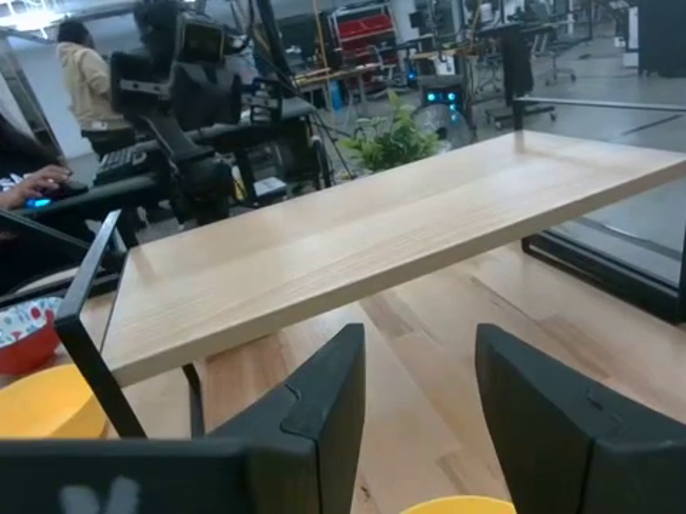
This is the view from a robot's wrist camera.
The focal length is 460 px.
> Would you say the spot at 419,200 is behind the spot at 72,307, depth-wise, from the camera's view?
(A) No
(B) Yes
(B) Yes
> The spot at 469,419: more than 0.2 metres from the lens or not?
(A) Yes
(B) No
(A) Yes
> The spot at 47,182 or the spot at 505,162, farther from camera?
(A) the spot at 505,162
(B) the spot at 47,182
(B) the spot at 47,182
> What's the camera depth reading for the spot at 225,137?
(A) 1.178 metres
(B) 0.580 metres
(A) 1.178 metres
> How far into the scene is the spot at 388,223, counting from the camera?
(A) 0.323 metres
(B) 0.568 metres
(A) 0.323 metres
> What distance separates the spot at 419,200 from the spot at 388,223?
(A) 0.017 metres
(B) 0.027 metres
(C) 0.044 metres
(C) 0.044 metres
